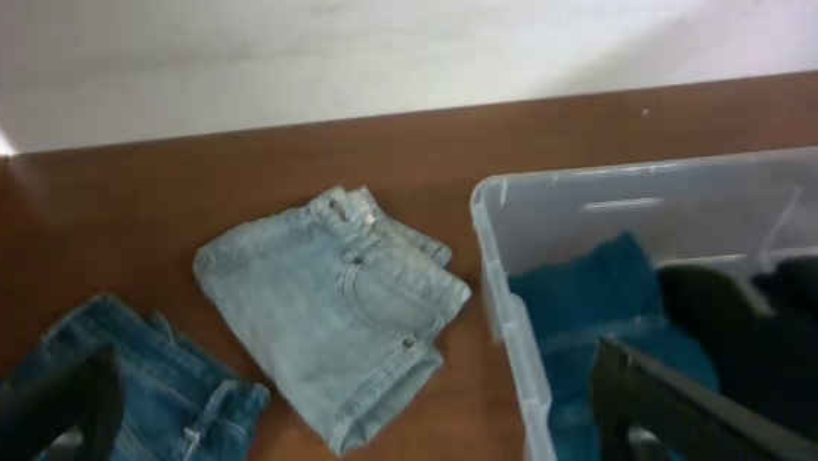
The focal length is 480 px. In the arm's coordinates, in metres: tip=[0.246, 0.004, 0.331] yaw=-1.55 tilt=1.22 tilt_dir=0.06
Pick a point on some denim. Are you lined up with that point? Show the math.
Denim: pixel (335, 293)
Where the gripper would land, going straight down: below the image
Offset right in the image ≈ -0.055 m
Offset up in the image ≈ 0.215 m
Image right, in the arm's axes = (cos(yaw), sin(yaw)) = (cos(-1.55), sin(-1.55)) = (0.021, -1.000)
Image up, in the arm's axes = (-sin(yaw), cos(yaw)) = (1.000, 0.021)
Move = offset right × image right + offset up × image up = -0.055 × (0.021, -1.000) + 0.215 × (1.000, 0.021) = (0.214, 0.060) m
Goal = tip + move = (0.246, 0.004) + (0.214, 0.060) = (0.460, 0.064) m
Distance to move = √(0.214² + 0.060²) = 0.222 m
Lined up (within 0.02 m)? 0.222 ≥ 0.02, so no
